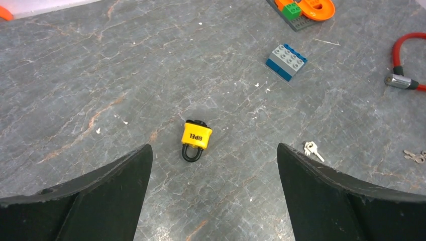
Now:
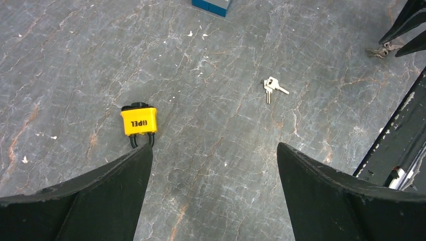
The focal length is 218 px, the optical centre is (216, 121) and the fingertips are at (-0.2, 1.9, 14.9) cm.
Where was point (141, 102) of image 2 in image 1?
[203, 122]
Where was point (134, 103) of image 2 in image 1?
[197, 120]
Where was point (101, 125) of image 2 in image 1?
[164, 127]
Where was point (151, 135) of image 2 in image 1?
[200, 151]
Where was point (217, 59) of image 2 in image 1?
[272, 111]
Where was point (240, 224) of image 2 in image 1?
out of view
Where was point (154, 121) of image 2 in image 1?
[207, 140]
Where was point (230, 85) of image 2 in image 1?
[276, 135]
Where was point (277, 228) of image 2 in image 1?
out of view
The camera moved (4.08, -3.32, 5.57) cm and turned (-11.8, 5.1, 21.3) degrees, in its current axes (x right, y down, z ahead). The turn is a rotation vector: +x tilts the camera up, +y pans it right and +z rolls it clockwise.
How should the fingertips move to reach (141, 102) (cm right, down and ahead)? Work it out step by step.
Same point in image 1: (203, 122)
Lens distortion: small
With the camera's turn undone = (203, 122) rotated by (11.8, -5.1, -21.3) degrees = (176, 86)
Parallax in x = 176 - 141 = 35 px
Pixels from centre = 176 - 216 = -40 px
Depth = (focal length * move right - pixels from centre * move ahead) / parallax = (218 * 4.08 - (-40) * 5.57) / 35 = (889.44 - (-222.8)) / 35 = 1112.24 / 35 = 31.8 cm
Right of the camera = (x - centre x) * depth / focal length = (141 - 216) * 31.8 / 218 = -10.9 cm
Down from the camera = (y - centre y) * depth / focal length = (102 - 121) * 31.8 / 218 = -2.8 cm
From the fingertips = (right, down, depth) - fingertips = (-10.9, -2.8, 31.8) - (-0.2, 1.9, 14.9) = (-10.7, -4.7, 16.9) cm
Between the fingers? no
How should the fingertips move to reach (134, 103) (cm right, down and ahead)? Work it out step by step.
Same point in image 1: (197, 120)
Lens distortion: small
With the camera's turn undone = (197, 120) rotated by (11.8, -5.1, -21.3) degrees = (170, 86)
Parallax in x = 170 - 134 = 36 px
Pixels from centre = 170 - 216 = -46 px
Depth = (focal length * move right - pixels from centre * move ahead) / parallax = (218 * 4.08 - (-46) * 5.57) / 36 = (889.44 - (-256.22)) / 36 = 1145.66 / 36 = 31.8 cm
Right of the camera = (x - centre x) * depth / focal length = (134 - 216) * 31.8 / 218 = -12.0 cm
Down from the camera = (y - centre y) * depth / focal length = (103 - 121) * 31.8 / 218 = -2.6 cm
From the fingertips = (right, down, depth) - fingertips = (-12.0, -2.6, 31.8) - (-0.2, 1.9, 14.9) = (-11.8, -4.5, 16.9) cm
Between the fingers? no
